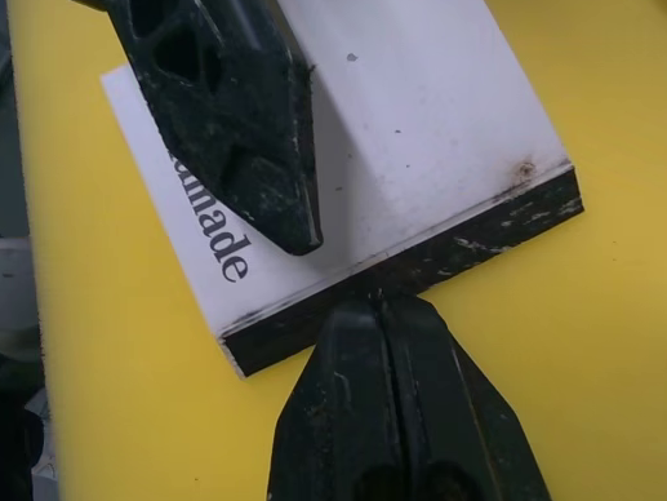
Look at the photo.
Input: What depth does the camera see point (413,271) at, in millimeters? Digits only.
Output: 105
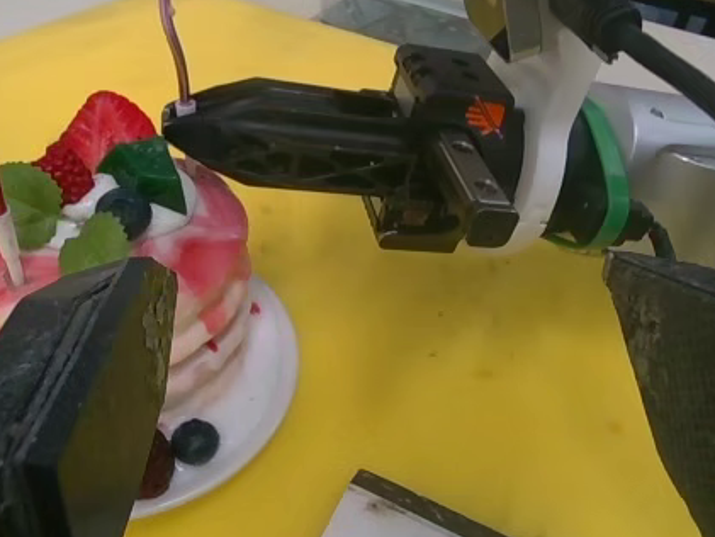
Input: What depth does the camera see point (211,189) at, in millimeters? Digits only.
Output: 208
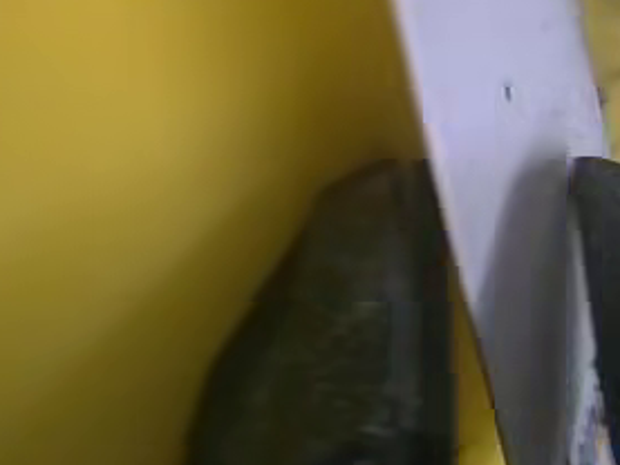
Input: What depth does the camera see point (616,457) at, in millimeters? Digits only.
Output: 75
